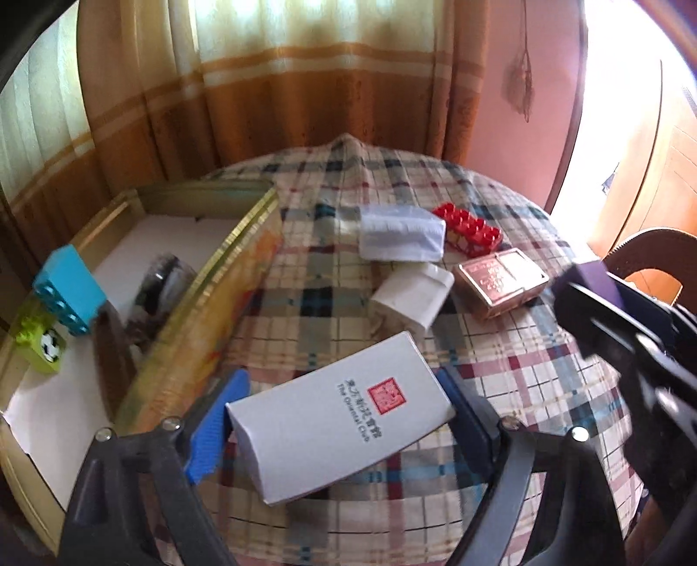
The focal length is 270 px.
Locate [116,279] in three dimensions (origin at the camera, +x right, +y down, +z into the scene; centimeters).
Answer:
(-20.4, -1.7, 17.9)

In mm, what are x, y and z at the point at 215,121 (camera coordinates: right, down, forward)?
(-281, -397, 452)

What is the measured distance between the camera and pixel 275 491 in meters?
0.070

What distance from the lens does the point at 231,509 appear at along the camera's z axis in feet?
0.297

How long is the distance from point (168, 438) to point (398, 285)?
137 millimetres

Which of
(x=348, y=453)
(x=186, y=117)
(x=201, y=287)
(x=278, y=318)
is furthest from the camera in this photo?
(x=186, y=117)

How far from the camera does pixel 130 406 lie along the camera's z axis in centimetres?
7.2

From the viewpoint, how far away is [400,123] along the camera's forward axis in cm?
51.2

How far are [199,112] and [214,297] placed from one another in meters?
0.575

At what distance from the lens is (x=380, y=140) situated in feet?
1.850

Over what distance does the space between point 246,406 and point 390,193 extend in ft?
0.805

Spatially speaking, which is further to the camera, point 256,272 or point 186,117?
point 186,117

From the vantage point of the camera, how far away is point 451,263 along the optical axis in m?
0.194

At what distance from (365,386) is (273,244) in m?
0.140

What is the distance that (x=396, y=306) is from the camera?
0.470ft

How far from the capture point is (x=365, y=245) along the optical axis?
0.155 metres

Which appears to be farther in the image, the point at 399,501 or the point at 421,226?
the point at 421,226
